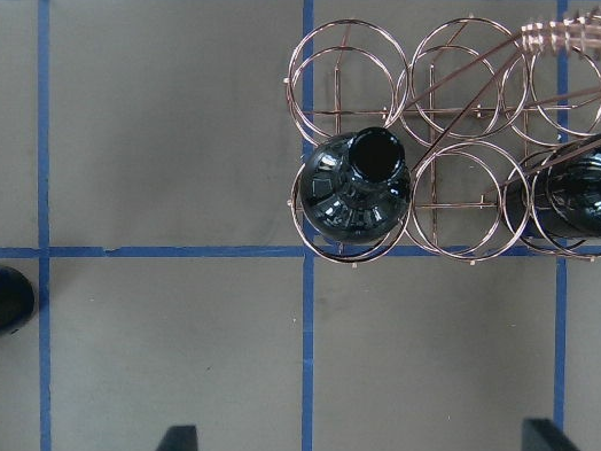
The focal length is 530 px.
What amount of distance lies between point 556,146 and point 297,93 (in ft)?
0.77

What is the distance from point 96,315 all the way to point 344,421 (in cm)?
25.2

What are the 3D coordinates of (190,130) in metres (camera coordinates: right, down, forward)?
(-0.101, -0.088, 0.496)

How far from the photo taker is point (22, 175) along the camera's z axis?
0.50 m

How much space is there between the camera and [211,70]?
0.49 m

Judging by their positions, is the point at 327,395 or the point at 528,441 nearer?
the point at 528,441

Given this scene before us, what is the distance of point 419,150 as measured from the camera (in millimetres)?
492

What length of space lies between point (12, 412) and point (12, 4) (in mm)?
379

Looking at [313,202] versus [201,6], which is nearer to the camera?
[313,202]

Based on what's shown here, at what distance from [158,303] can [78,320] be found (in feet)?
0.25

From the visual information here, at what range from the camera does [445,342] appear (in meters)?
0.49

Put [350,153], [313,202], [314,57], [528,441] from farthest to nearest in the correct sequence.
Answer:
[314,57]
[313,202]
[350,153]
[528,441]

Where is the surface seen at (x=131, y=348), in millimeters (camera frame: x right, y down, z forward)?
(-158, 115, 499)

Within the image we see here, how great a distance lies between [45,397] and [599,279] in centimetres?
53.2

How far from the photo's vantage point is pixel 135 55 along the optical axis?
496mm

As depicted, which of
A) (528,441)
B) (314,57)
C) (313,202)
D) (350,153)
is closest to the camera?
(528,441)

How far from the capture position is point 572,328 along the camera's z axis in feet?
1.60

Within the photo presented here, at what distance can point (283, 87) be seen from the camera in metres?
0.49

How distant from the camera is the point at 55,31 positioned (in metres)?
0.50

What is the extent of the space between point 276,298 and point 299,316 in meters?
0.03

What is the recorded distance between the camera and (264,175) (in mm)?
495

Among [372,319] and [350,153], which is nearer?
[350,153]

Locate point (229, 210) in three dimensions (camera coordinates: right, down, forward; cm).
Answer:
(-6.5, -1.4, 49.6)
